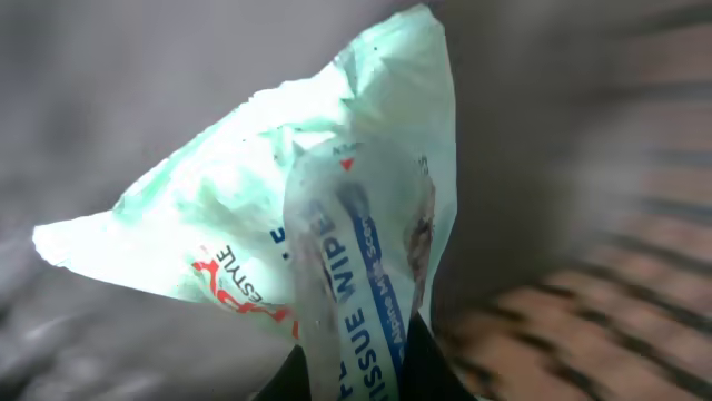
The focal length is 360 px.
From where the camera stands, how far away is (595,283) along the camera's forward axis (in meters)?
0.21

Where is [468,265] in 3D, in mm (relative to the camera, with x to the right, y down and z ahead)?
(64, 38, 211)

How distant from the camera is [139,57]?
0.15m

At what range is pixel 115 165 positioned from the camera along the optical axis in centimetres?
15.4

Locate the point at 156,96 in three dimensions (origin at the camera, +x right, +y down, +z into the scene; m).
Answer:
(-0.086, -0.045, 0.153)

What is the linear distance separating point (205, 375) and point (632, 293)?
0.23 m

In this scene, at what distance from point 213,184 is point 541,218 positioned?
18.7cm

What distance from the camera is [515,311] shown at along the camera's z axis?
20.1cm

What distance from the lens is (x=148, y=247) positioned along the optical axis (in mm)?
129

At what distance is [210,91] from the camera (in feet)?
0.52

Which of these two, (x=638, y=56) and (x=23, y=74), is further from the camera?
(x=638, y=56)

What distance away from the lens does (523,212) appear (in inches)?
8.49

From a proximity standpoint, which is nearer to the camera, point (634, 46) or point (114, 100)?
point (114, 100)

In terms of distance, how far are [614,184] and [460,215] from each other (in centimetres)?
10.4

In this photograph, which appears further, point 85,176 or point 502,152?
point 502,152

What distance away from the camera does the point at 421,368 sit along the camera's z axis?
6.3 centimetres

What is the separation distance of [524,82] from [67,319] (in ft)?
0.83
